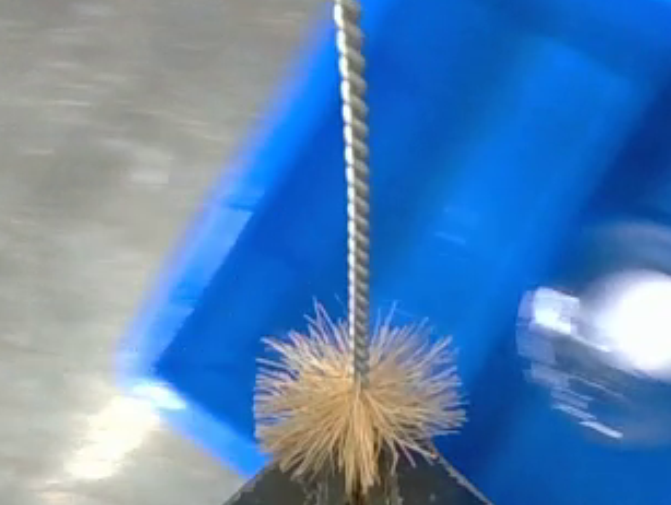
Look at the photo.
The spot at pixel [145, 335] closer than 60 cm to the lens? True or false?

True

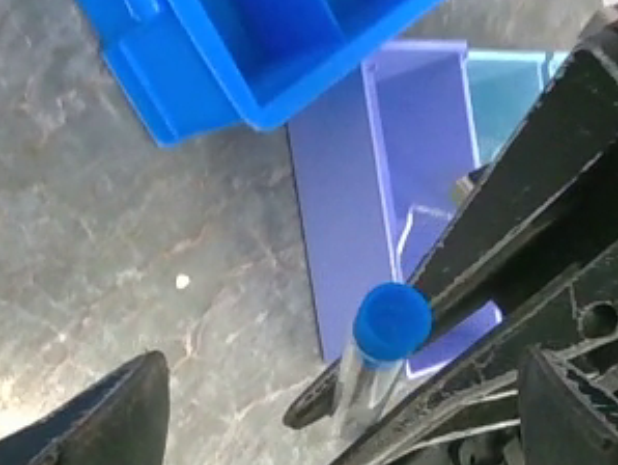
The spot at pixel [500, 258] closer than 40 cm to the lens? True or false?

True

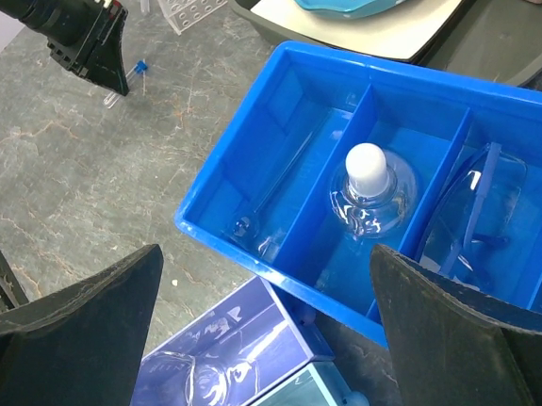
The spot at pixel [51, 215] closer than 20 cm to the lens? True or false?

False

